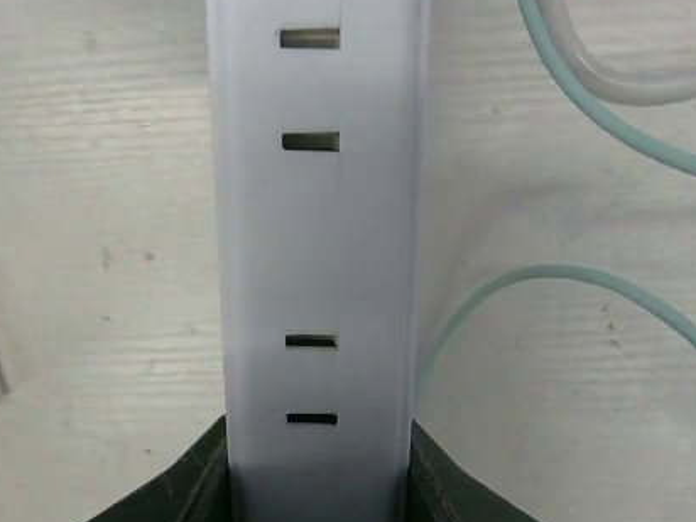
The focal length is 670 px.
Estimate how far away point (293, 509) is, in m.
0.11
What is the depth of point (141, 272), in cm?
21.3
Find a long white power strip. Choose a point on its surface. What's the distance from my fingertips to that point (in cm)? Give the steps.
Where the fingertips would meet: at (319, 431), depth ≈ 14.9 cm
Long white power strip: at (318, 19), depth ≈ 8.4 cm
Ahead = object depth − fingertip depth = 8.4 − 14.9 = -6.5 cm
Right of the fingertips ≈ 0.0 cm
Down from the fingertips ≈ -6.0 cm
Straight-line distance = √(ahead² + right² + down²) = √((-6.5)² + 0.0² + (-6.0)²) = 8.8 cm
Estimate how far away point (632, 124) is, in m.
0.17
